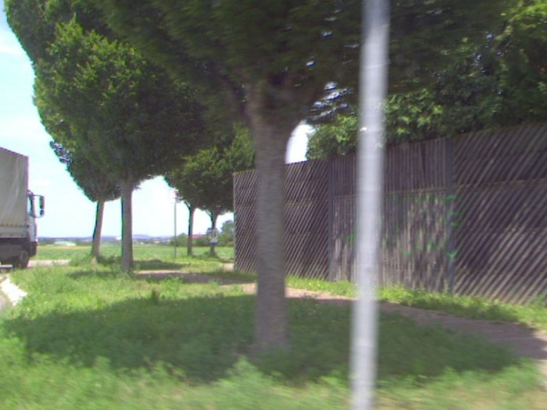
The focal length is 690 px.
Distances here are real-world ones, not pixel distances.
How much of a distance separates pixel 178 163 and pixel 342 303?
15.7 feet

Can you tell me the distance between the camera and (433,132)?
517 inches

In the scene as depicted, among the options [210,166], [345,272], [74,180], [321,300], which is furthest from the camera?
[210,166]

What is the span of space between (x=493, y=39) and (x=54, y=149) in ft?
58.6

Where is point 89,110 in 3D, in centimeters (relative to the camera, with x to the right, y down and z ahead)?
(-345, -174, 1365)

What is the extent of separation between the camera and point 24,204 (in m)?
23.1

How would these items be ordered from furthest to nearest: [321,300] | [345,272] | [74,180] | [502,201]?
[74,180], [345,272], [321,300], [502,201]

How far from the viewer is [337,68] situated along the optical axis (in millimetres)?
5425

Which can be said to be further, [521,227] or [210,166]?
[210,166]

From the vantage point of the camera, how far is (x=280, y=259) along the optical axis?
6179 mm

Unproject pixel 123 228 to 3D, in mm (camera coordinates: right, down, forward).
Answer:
(-3048, 463, 14728)

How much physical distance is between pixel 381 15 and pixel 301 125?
3.09 m

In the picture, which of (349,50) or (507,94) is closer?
(349,50)

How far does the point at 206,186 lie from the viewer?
31.7 meters

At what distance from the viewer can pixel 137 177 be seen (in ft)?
48.1

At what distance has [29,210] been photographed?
2467 cm

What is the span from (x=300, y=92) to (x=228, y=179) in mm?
25359

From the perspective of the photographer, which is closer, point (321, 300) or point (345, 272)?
point (321, 300)

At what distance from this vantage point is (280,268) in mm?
6193

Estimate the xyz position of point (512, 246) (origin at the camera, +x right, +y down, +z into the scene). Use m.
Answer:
(4.10, 0.68, 11.51)

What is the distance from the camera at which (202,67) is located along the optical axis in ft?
21.3

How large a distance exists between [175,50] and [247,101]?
93 cm

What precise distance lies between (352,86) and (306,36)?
3.62ft
